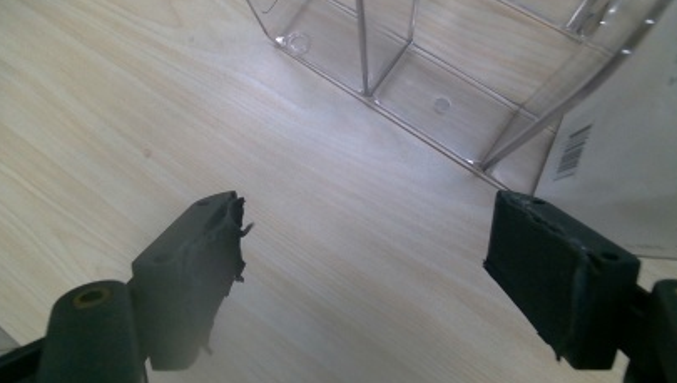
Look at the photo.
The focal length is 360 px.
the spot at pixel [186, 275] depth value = 66 mm
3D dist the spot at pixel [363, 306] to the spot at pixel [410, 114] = 118 mm
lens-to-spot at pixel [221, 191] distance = 232 mm
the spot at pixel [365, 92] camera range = 228 mm
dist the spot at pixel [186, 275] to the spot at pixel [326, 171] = 162 mm
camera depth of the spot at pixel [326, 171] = 225 mm
